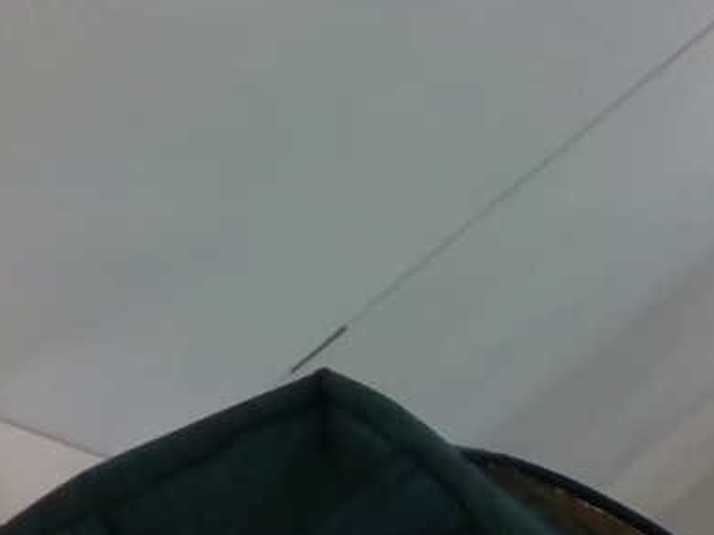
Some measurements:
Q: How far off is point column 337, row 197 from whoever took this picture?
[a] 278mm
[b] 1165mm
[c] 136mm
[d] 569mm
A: d
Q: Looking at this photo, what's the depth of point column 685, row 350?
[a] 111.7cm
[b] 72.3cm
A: a
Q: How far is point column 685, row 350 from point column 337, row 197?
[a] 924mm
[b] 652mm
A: b
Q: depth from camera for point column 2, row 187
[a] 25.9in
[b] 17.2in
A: b
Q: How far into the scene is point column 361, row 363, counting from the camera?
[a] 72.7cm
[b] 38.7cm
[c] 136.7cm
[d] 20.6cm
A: a
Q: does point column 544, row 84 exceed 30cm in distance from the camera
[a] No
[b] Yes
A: b
